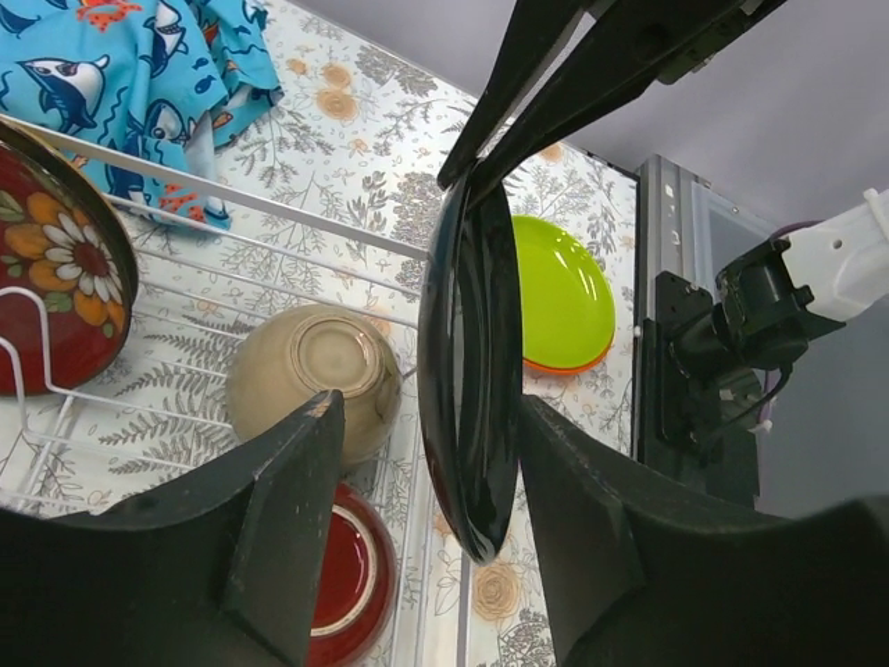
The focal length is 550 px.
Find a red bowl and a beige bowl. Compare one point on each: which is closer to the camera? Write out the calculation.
Red bowl: pixel (349, 570), depth ≈ 25.8 cm
Beige bowl: pixel (313, 377), depth ≈ 30.3 cm
Compare the depths: 25.8 < 30.3
Answer: red bowl
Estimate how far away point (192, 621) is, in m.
0.062
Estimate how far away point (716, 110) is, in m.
0.625
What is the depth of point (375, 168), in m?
0.502
